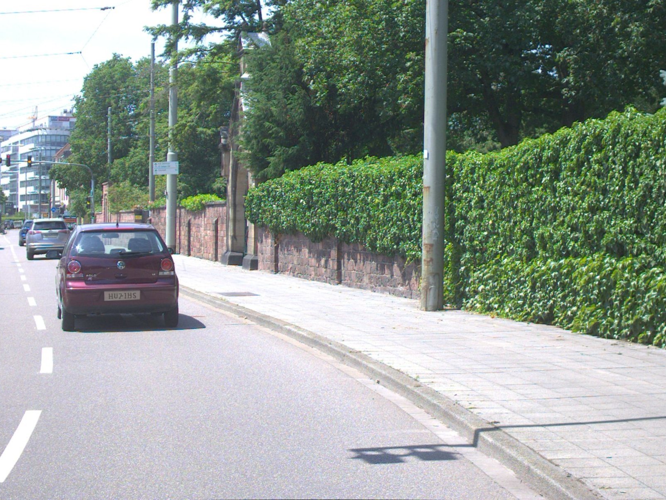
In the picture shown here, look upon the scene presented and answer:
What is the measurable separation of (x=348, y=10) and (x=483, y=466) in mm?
24461

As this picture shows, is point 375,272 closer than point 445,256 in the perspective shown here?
No

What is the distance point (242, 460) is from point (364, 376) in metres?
4.87

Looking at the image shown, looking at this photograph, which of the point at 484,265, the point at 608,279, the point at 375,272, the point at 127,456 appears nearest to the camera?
the point at 127,456

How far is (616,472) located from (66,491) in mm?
3088

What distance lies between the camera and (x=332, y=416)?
11.0 metres

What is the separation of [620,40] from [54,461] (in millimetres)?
24992

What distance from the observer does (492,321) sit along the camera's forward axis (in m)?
19.2

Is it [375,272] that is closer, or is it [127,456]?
[127,456]

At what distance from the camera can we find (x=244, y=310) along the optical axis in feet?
74.0

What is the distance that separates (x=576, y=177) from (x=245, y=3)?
25.4 metres

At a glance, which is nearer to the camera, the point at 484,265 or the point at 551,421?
the point at 551,421

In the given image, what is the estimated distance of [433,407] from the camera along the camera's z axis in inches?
435

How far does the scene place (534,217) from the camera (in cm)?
1838

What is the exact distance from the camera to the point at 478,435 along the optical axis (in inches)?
376

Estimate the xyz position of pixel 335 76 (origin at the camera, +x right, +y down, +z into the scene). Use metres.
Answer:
(0.05, -4.14, 34.27)

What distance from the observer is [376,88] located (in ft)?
106

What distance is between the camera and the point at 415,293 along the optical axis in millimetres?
24494

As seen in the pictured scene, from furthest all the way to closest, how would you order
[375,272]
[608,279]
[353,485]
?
[375,272]
[608,279]
[353,485]

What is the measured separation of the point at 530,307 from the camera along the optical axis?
18.5 metres

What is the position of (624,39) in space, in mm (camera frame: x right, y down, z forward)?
(6548, -4698, 32162)

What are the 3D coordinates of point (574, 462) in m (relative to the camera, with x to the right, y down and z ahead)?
(1.42, 1.24, 8.40)

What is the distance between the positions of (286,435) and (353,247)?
19.1 m
